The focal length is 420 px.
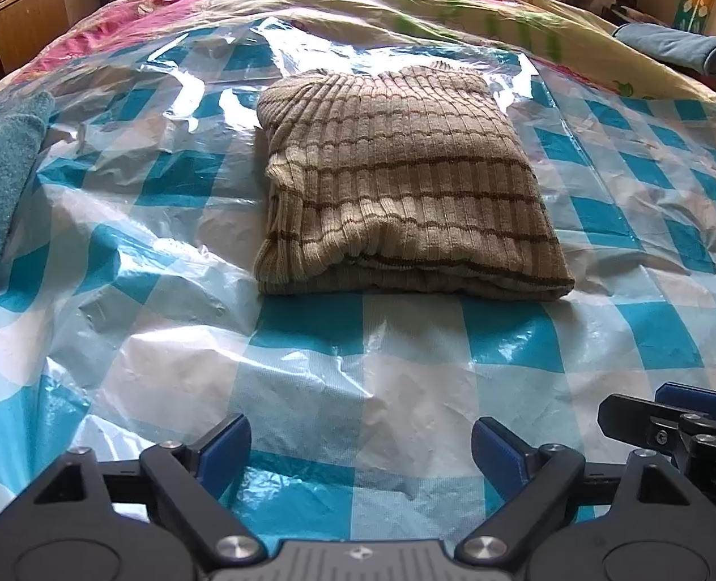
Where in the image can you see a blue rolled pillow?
(686,48)

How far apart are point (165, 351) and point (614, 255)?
297 mm

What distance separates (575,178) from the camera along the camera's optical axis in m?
0.328

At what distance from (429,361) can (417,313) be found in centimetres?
3.2

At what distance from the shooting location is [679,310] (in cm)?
23.5

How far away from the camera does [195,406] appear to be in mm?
157

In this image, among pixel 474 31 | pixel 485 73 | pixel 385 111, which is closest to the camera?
pixel 385 111

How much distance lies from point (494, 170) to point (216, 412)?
0.696ft

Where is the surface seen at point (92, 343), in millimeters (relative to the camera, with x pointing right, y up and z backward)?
(-116, -21, -157)

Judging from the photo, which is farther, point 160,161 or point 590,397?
point 160,161

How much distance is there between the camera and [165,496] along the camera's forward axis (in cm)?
7.1

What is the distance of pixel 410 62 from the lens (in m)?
0.474

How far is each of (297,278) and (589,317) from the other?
175 mm

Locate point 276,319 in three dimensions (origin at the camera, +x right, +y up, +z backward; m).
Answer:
(-0.042, -0.015, -0.216)

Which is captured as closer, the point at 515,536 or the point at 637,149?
the point at 515,536

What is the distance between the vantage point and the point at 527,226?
24.1cm

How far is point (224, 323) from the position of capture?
7.89 inches

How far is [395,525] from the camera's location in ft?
0.479

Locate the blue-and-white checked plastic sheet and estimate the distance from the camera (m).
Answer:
[301, 384], 0.174 m
